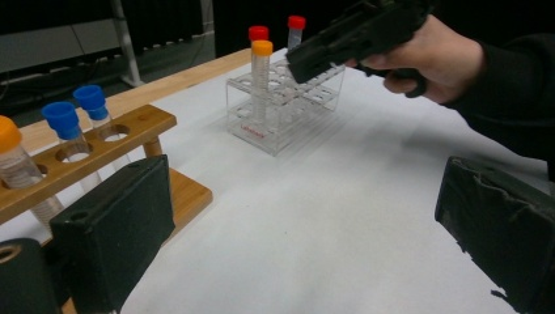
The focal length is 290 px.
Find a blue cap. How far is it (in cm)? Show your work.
Pixel: (58, 111)
Edge pixels: (55, 103), (69, 139)
Span in pixels = √((69 − 55)² + (139 − 103)²) = 39 px
Physical span ≈ 2.3 cm
Depth = focal length × physical span / span in pixels = 290 × 2.3 / 39 = 17.1 cm
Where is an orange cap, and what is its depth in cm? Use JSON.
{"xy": [11, 134], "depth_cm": 14.7}
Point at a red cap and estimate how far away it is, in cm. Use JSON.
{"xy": [297, 21], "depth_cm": 36.0}
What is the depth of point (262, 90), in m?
0.317
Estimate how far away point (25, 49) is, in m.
1.318
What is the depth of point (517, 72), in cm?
26.2
